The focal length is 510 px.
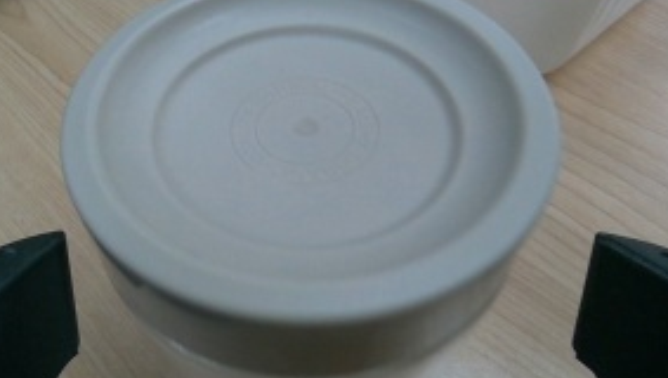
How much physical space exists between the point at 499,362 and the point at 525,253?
0.128 ft

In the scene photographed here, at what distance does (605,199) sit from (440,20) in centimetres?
11.4

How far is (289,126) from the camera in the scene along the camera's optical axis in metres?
0.094

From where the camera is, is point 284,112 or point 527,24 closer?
point 284,112

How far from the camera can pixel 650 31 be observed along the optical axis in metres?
0.248

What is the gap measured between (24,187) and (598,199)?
20.3 cm

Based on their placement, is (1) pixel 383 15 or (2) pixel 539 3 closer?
(1) pixel 383 15

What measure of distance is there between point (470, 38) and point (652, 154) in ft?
0.440

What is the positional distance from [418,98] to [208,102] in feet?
0.129

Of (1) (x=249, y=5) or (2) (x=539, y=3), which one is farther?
(2) (x=539, y=3)

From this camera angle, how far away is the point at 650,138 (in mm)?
206

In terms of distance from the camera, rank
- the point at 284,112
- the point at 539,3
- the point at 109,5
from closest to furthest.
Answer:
the point at 284,112
the point at 539,3
the point at 109,5

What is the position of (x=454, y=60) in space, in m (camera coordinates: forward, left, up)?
(0.102, -0.023, 0.024)

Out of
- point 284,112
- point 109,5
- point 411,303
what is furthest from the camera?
point 109,5

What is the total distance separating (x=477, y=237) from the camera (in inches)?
3.01

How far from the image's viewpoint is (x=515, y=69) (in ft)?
0.319

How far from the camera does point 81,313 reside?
14.8 cm

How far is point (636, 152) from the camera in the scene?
0.660ft

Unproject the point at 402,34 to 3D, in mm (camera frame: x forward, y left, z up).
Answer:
(107, -13, 31)

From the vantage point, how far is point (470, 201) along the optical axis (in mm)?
84

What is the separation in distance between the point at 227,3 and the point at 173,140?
0.117 feet

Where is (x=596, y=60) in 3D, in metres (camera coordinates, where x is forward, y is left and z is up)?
(0.234, -0.110, 0.054)

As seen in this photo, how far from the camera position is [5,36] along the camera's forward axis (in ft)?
0.752
